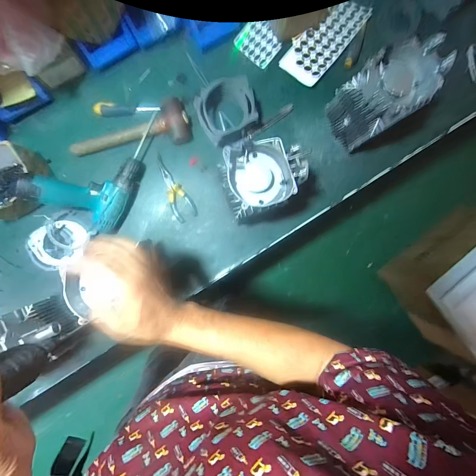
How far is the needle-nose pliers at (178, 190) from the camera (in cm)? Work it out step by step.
Edge pixels: (159, 154), (192, 214)
Real span across the line of sight ≈ 17.1 cm
Span in pixels = √((192 − 159)² + (214 − 154)²) = 68 px
Focal length ≈ 250 px
Distance = focal length × real span ÷ span in pixels = 250 × 17.1 ÷ 68 = 62.9 cm
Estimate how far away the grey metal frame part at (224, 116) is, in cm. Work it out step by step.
Edge pixels: (214, 81), (242, 139)
Real span across the line of sight ≈ 15.0 cm
Span in pixels = √((242 − 214)² + (139 − 81)²) = 64 px
Distance = focal length × real span ÷ span in pixels = 250 × 15.0 ÷ 64 = 58.6 cm
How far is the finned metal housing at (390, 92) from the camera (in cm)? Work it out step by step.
Edge pixels: (331, 132), (456, 50)
Real span across the line of sight ≈ 31.4 cm
Span in pixels = √((456 − 331)² + (132 − 50)²) = 149 px
Distance = focal length × real span ÷ span in pixels = 250 × 31.4 ÷ 149 = 52.7 cm
